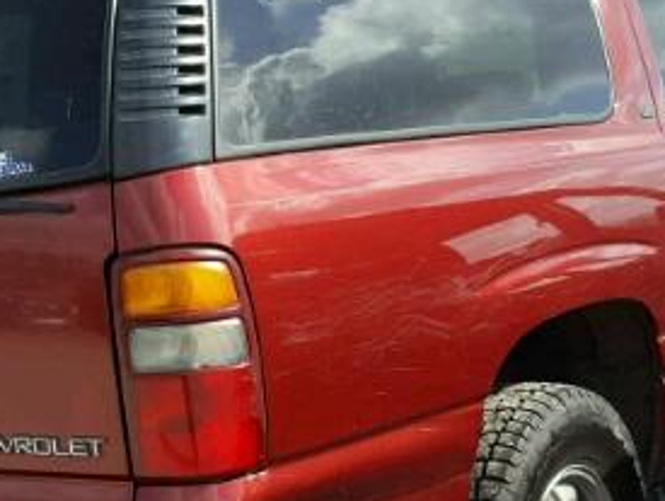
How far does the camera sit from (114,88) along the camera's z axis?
7.54 ft

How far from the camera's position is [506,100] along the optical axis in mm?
3061

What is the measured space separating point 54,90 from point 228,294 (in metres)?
0.47

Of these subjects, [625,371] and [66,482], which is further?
[625,371]

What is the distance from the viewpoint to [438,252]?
264 cm

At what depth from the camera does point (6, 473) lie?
92.8 inches

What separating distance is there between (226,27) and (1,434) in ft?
2.63

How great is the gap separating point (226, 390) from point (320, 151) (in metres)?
0.50

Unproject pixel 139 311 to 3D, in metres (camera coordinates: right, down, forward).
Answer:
(-0.31, 0.10, 2.21)

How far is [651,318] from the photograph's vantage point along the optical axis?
11.1ft

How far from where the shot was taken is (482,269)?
274cm

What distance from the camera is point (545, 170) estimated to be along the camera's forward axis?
9.85 feet

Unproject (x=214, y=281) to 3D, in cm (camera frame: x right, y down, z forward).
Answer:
(-19, 5, 223)

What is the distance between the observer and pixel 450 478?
8.85ft

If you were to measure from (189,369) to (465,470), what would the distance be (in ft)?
2.49

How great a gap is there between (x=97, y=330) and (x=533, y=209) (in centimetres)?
108

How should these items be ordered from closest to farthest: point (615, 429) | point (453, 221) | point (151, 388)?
point (151, 388) → point (453, 221) → point (615, 429)

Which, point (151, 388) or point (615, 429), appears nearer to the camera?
point (151, 388)

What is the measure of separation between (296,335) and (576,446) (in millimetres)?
992

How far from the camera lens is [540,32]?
3.27m

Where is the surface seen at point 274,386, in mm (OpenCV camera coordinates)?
(-97, 226, 2296)

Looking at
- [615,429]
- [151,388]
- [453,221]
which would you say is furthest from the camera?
[615,429]
